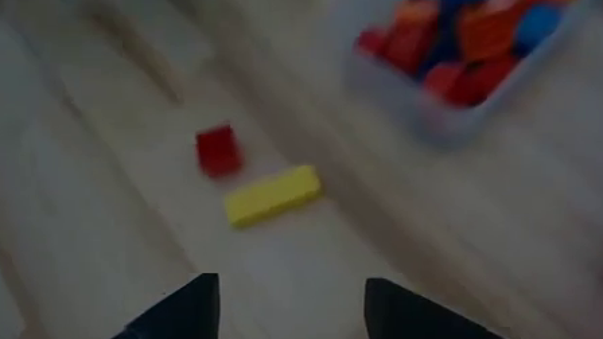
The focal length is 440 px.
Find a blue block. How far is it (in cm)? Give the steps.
Location: (540, 23)
Opposite edges: (516, 46), (555, 7)
Apparent size = √((555 − 516)² + (46 − 7)²) = 55 px
True size ≈ 3.9 cm
Depth = focal length × true size ÷ apparent size = 440 × 3.9 ÷ 55 = 31.2 cm
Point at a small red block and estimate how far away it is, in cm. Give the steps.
Location: (220, 159)
Opposite edges: (210, 129), (225, 175)
Apparent size = √((225 − 210)² + (175 − 129)²) = 48 px
True size ≈ 3.8 cm
Depth = focal length × true size ÷ apparent size = 440 × 3.8 ÷ 48 = 34.8 cm
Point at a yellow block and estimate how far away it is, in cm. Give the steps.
Location: (286, 191)
Opposite edges: (228, 213), (318, 178)
Apparent size = √((318 − 228)² + (213 − 178)²) = 97 px
True size ≈ 7.3 cm
Depth = focal length × true size ÷ apparent size = 440 × 7.3 ÷ 97 = 33.1 cm
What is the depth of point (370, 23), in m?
0.380
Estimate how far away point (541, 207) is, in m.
0.297
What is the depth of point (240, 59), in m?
0.398
